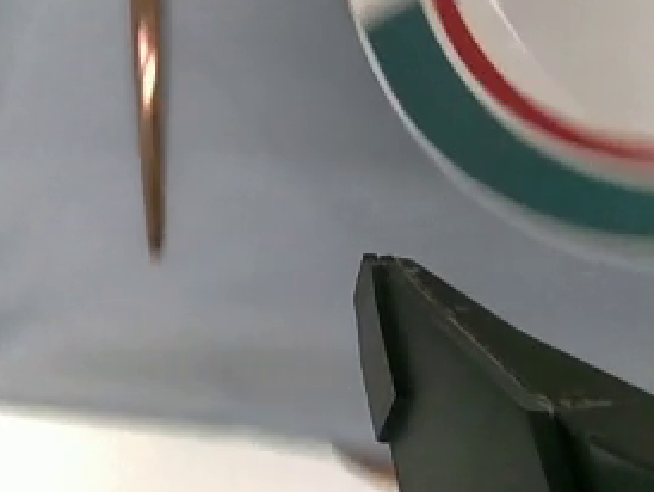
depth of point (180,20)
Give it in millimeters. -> Around 255 millimeters.
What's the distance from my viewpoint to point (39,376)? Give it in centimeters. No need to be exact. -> 31 centimeters or so.
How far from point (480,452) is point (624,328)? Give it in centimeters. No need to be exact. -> They're about 22 centimeters apart.
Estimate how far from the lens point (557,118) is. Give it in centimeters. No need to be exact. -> The depth is 27 centimeters.
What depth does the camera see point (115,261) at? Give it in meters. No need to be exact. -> It's 0.29 meters away.
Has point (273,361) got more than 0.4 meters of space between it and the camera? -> no
